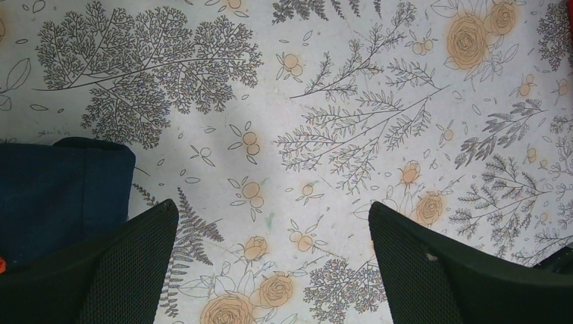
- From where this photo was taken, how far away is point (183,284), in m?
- That's 0.227 m.
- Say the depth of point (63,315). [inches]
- It's about 2.7 in away.
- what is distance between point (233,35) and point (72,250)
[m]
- 0.168 m or so.
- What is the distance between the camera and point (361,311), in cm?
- It's about 27.5 cm away.
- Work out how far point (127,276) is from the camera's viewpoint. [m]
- The depth is 0.098 m.
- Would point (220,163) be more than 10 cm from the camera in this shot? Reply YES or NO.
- YES
